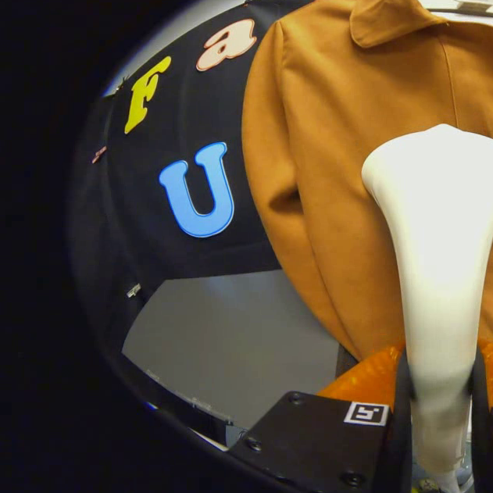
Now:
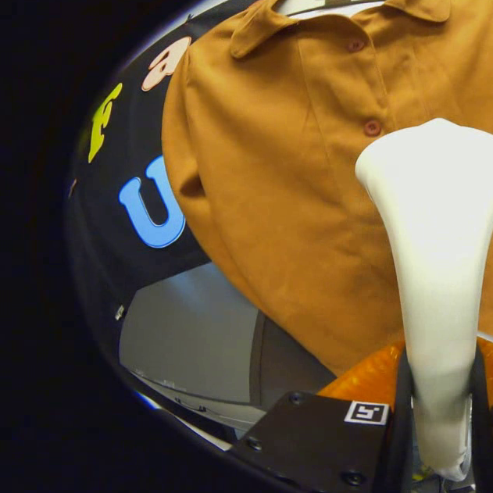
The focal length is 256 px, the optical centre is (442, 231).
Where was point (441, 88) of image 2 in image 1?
out of view
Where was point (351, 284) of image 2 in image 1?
hidden
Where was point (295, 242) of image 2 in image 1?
hidden
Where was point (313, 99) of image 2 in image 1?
[460, 124]
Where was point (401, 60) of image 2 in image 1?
out of view
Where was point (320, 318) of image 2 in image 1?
hidden
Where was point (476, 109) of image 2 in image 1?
out of view
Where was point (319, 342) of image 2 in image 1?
hidden
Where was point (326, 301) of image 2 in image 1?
hidden
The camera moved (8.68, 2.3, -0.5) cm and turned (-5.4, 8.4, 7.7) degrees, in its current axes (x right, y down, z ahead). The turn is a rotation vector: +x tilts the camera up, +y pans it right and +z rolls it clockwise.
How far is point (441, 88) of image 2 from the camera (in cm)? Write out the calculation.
Match in image 1: out of view, so can't triangulate
Depth: about 21.1 cm
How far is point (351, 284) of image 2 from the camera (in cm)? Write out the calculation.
Match in image 1: hidden, so can't triangulate
Depth: about 25.6 cm
